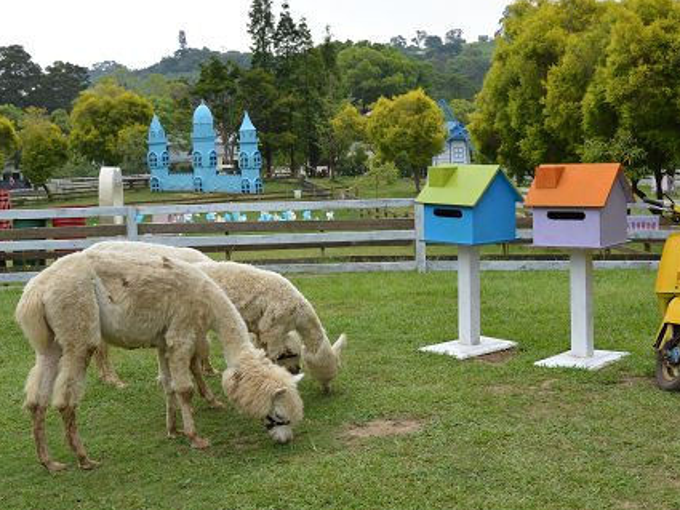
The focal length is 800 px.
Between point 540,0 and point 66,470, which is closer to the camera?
point 66,470

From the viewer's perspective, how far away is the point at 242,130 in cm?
4691

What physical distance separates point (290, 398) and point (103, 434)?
1622 millimetres

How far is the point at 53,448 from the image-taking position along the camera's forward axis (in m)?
5.73

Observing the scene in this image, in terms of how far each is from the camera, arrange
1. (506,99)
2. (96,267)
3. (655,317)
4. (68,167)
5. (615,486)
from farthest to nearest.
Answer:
(68,167), (506,99), (655,317), (96,267), (615,486)

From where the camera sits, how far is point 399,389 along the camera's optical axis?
674 centimetres

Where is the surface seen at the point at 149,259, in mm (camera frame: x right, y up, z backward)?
(-1364, -33, -5749)

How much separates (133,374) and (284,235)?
587 centimetres

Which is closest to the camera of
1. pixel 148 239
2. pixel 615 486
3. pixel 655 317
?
pixel 615 486

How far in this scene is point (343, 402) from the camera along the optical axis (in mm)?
6511

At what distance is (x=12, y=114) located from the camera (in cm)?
6983

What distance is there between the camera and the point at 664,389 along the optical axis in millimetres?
6322

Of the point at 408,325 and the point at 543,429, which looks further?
the point at 408,325

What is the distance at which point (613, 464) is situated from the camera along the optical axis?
16.0 feet

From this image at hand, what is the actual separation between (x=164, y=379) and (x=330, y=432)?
1.34 m

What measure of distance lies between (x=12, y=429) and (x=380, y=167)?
117 ft

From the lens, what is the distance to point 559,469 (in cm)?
483

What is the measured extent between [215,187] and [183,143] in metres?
14.0

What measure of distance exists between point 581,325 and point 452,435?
8.08 ft

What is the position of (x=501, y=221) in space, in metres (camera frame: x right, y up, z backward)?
(1.60, 0.33, -7.84)

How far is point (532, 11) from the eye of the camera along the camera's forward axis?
79.2ft

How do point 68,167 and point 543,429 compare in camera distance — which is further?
point 68,167

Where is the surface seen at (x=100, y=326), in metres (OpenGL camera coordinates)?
(-1.61, -0.48, -5.41)
